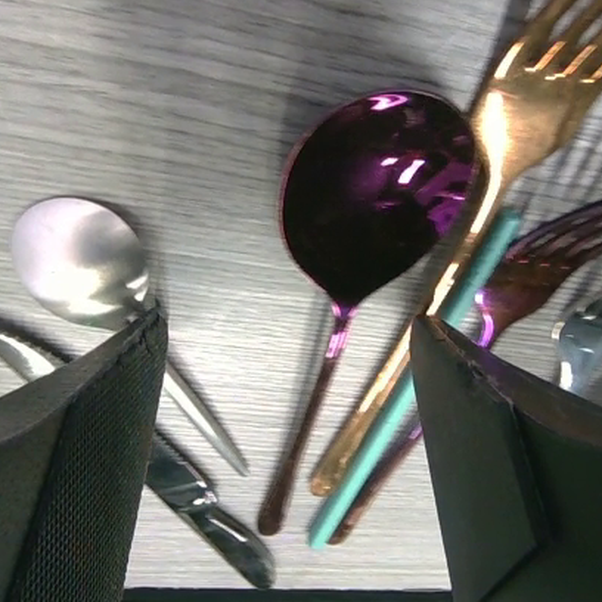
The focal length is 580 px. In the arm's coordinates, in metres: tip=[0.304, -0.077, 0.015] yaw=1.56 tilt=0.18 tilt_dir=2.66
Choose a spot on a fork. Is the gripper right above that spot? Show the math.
Fork: at (533, 101)
Spot straight below the gripper: (292, 310)
Offset right in the image ≈ 0.047 m
Offset up in the image ≈ 0.061 m
Image right, in the arm's axes = (cos(yaw), sin(yaw)) = (cos(1.56), sin(1.56)) = (0.011, 1.000)
Image up, in the arm's axes = (-sin(yaw), cos(yaw)) = (-1.000, 0.011)
Move = offset right * image right + offset up * image up = 0.047 * (0.011, 1.000) + 0.061 * (-1.000, 0.011) = (-0.060, 0.048) m
Goal = tip + move = (0.304, -0.077) + (-0.060, 0.048) = (0.244, -0.029) m
Length of the move = sqrt((-0.060)^2 + 0.048^2) = 0.077 m
Lined up (within 0.02 m)? 0.077 >= 0.02, so no
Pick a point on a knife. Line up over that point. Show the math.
Knife: at (173, 477)
Spot straight below the gripper: (292, 310)
Offset right in the image ≈ -0.042 m
Offset up in the image ≈ -0.078 m
Image right, in the arm's axes = (cos(yaw), sin(yaw)) = (cos(1.56), sin(1.56)) = (0.011, 1.000)
Image up, in the arm's axes = (-sin(yaw), cos(yaw)) = (-1.000, 0.011)
Move = offset right * image right + offset up * image up = -0.042 * (0.011, 1.000) + (-0.078) * (-1.000, 0.011) = (0.078, -0.043) m
Goal = tip + move = (0.304, -0.077) + (0.078, -0.043) = (0.382, -0.120) m
Length of the move = sqrt(0.078^2 + (-0.043)^2) = 0.089 m
Lined up before moving (within 0.02 m)? 0.089 >= 0.02, so no
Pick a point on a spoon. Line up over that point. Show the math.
Spoon: at (375, 185)
Spot straight below the gripper: (292, 310)
Offset right in the image ≈ 0.016 m
Offset up in the image ≈ 0.046 m
Image right, in the arm's axes = (cos(yaw), sin(yaw)) = (cos(1.56), sin(1.56)) = (0.011, 1.000)
Image up, in the arm's axes = (-sin(yaw), cos(yaw)) = (-1.000, 0.011)
Move = offset right * image right + offset up * image up = 0.016 * (0.011, 1.000) + 0.046 * (-1.000, 0.011) = (-0.046, 0.017) m
Goal = tip + move = (0.304, -0.077) + (-0.046, 0.017) = (0.258, -0.060) m
Length of the move = sqrt((-0.046)^2 + 0.017^2) = 0.049 m
Lined up before moving (within 0.02 m)? 0.049 >= 0.02, so no
